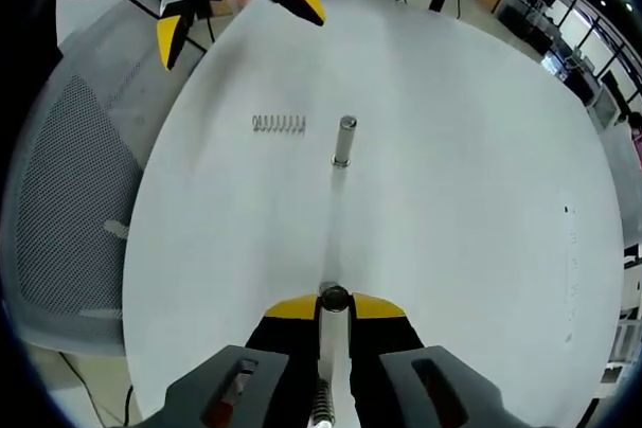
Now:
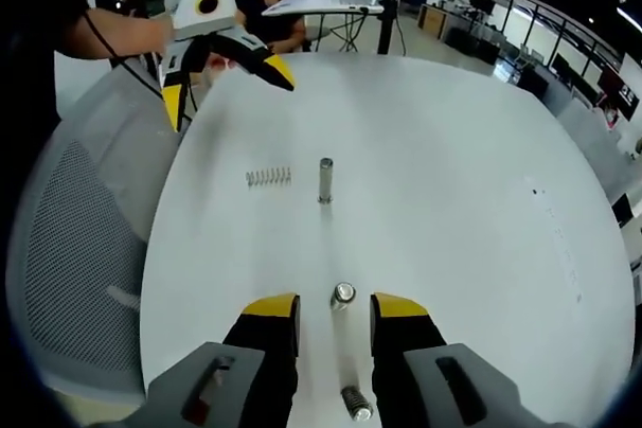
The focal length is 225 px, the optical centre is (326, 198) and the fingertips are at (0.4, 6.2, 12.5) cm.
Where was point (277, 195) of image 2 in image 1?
[287, 146]
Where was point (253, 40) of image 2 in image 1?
out of view
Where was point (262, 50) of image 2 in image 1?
out of view
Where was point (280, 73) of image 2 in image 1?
[308, 4]
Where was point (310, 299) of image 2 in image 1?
[304, 275]
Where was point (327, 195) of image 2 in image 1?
[344, 158]
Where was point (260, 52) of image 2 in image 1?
out of view
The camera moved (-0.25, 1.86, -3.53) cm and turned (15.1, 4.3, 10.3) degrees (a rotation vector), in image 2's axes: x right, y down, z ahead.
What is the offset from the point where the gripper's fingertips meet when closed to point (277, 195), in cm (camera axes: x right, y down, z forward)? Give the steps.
In image 1: (287, 146)
Lens distortion: small
With the camera's turn undone = (287, 146) rotated by (-15.1, -4.3, -10.3) degrees = (267, 215)
Shift in y = 215 - 195 = 20 px
Pixels from centre = 215 - 198 = 17 px
Depth = (focal length * move down - pixels from centre * move ahead) / shift = (225 * 1.86 - 17 * (-3.53)) / 20 = (418.5 - (-60.01)) / 20 = 478.51 / 20 = 23.9 cm
Right of the camera = (x - centre x) * depth / focal length = (277 - 326) * 23.9 / 225 = -5.2 cm
Down from the camera = (y - centre y) * depth / focal length = (195 - 198) * 23.9 / 225 = -0.3 cm
Offset = (right, down, depth) - fingertips = (-5.2, -0.3, 23.9) - (0.4, 6.2, 12.5) = (-5.6, -6.5, 11.4) cm
Between the fingers? no
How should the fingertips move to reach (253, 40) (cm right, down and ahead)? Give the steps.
In image 1: out of view, so can't triangulate
Estimated depth ~ 20.1 cm
Right of the camera ~ -8.4 cm
Down from the camera ~ -18.1 cm
Offset = (right, down, depth) - fingertips = (-8.4, -18.1, 20.1) - (0.4, 6.2, 12.5) = (-8.8, -24.3, 7.6) cm
Between the fingers? no
